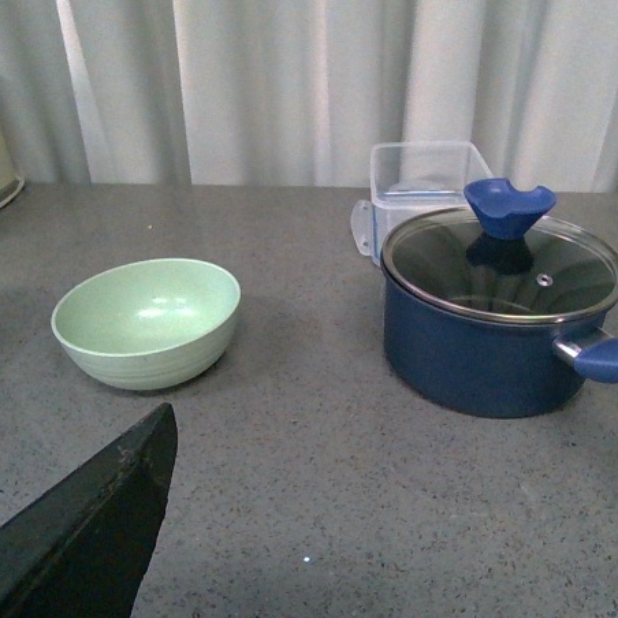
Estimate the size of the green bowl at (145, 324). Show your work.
Physical size ≈ 12.4 cm
Edges: (51, 324), (234, 324)
Size in pixels = 234 − 51 = 183 px
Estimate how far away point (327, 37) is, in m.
0.659
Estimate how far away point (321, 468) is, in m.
0.336
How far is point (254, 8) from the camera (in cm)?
67.2
